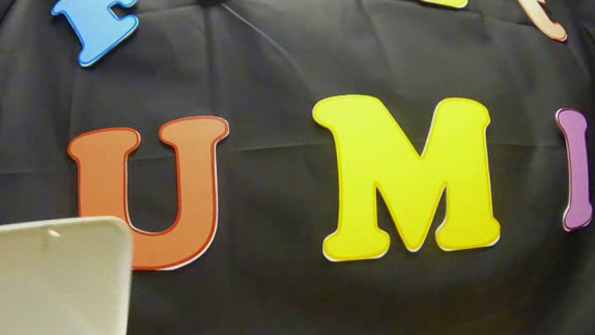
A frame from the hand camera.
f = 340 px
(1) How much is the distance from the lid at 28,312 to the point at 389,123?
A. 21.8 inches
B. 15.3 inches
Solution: A
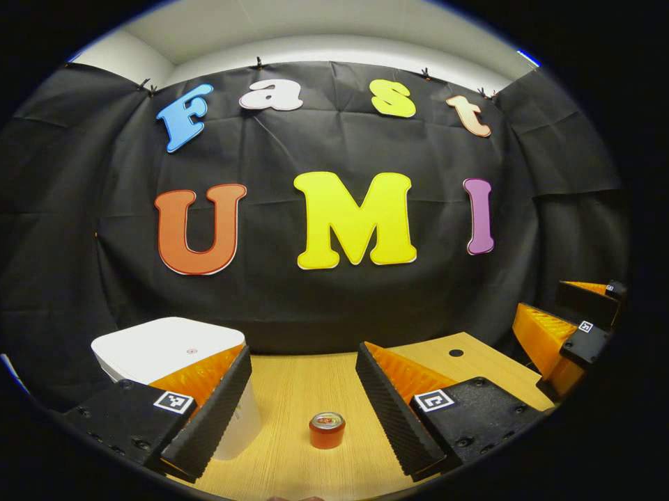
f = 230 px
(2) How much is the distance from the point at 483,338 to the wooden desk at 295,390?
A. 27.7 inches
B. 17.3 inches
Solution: A
